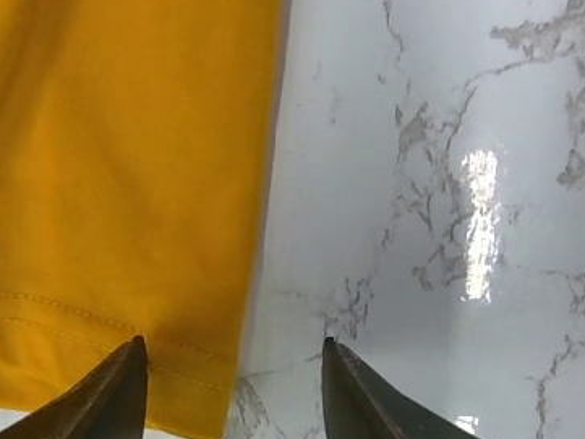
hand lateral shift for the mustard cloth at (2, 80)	Left 2.1 inches.
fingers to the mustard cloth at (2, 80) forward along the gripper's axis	1.9 inches.
